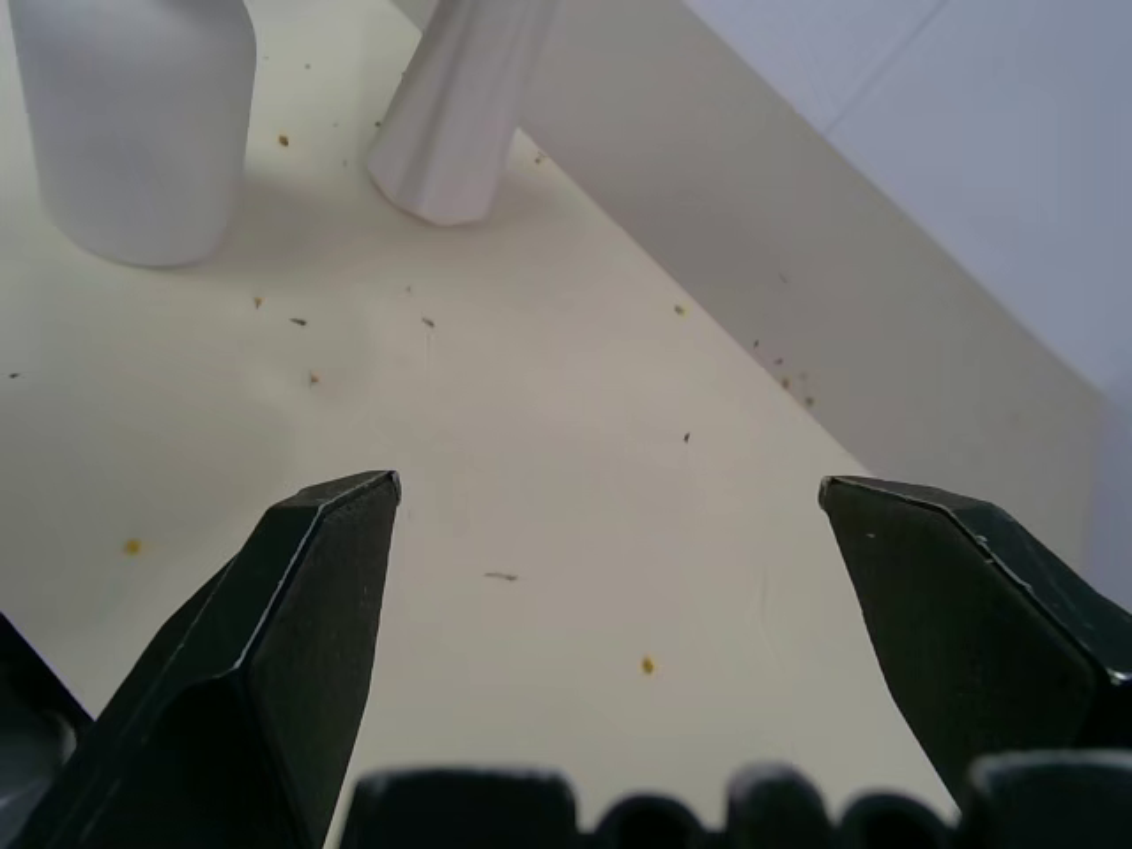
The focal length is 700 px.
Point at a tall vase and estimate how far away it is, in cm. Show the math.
Pixel: (437, 158)
Endpoints: (403, 81), (517, 119)
Apparent size = √((517 - 403)² + (119 - 81)²) = 120 px
True size ≈ 6.1 cm
Distance from the camera = focal length · true size / apparent size = 700 · 6.1 / 120 = 35.6 cm
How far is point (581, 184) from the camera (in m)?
0.49
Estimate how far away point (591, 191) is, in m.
0.49
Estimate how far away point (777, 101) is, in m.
0.74
